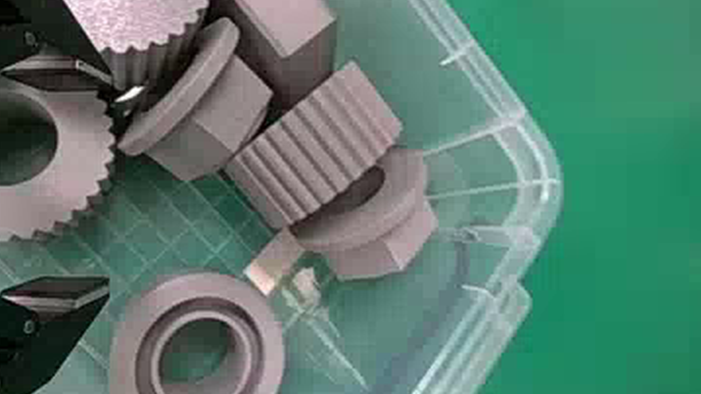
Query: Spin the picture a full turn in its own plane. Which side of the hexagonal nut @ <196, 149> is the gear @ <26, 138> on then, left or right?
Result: Left.
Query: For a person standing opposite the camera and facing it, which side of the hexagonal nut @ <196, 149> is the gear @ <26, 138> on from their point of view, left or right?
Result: Right.
